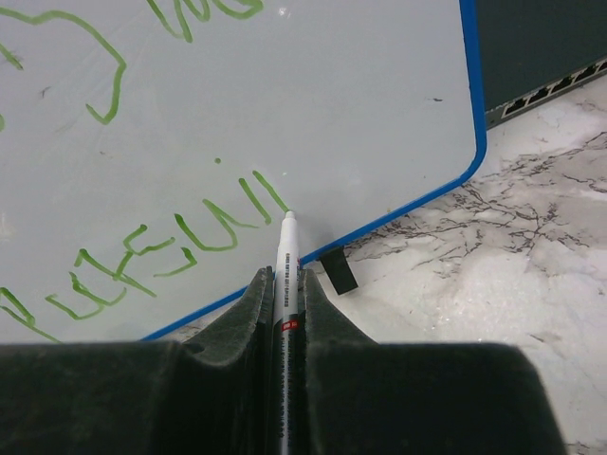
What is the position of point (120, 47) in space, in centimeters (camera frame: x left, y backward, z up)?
(6.2, -12.4, 6.1)

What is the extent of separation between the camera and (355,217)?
0.641ft

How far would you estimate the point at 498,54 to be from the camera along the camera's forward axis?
225mm

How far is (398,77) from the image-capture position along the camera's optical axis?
0.493ft

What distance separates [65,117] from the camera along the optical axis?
134 mm

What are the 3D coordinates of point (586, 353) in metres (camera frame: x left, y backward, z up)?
(-0.138, -0.181, -0.061)

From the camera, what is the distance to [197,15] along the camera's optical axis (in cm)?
12.2

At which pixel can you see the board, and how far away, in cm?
(313, 114), 15.2 cm

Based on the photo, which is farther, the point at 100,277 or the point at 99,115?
the point at 100,277

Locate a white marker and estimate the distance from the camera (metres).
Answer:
(287,256), 0.152 metres

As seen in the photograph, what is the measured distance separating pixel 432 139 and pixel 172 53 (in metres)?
0.117

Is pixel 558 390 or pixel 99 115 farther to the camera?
pixel 558 390

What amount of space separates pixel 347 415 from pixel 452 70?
0.159 meters

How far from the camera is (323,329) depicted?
0.288ft

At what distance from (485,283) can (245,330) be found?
0.163 meters

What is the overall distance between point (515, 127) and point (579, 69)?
43 mm

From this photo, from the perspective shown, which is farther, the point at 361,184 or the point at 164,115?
the point at 361,184

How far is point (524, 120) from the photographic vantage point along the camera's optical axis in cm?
22.9

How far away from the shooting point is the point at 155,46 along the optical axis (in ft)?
0.411
